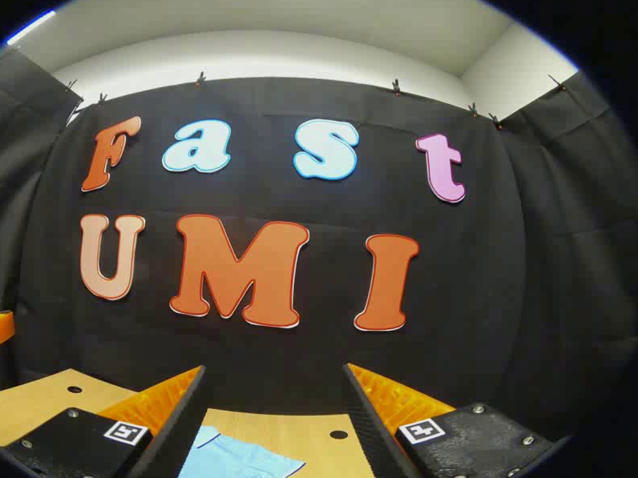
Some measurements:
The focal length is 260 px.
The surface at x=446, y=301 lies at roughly 68.5 cm from the camera.
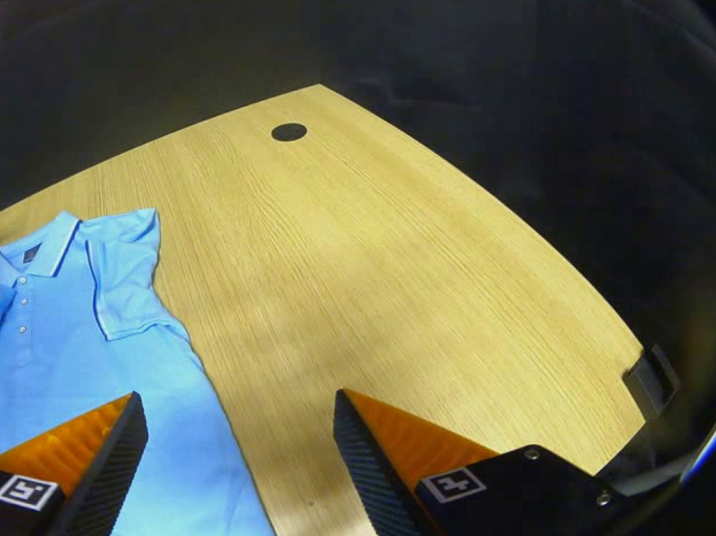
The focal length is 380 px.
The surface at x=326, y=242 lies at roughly 36.9 cm from the camera.
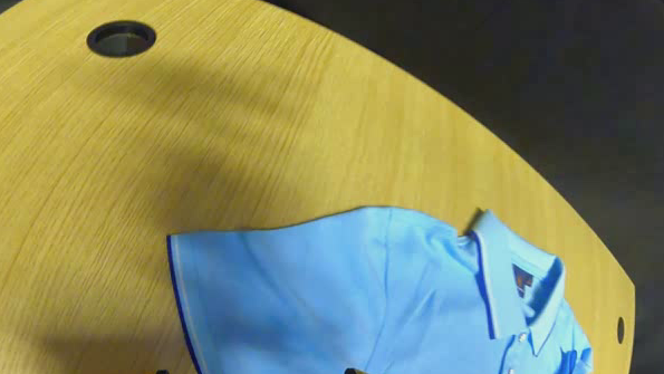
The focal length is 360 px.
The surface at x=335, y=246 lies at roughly 23.2 cm from the camera.
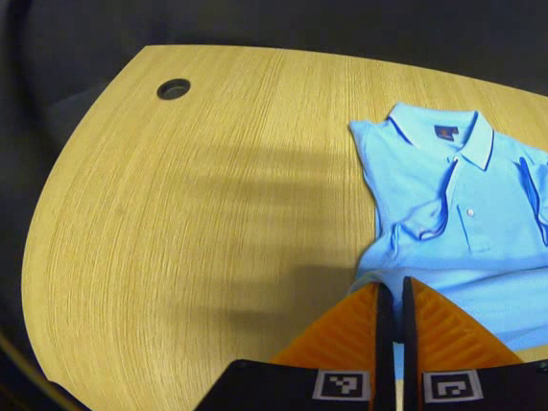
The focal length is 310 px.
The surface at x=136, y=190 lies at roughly 36.2 cm from the camera.
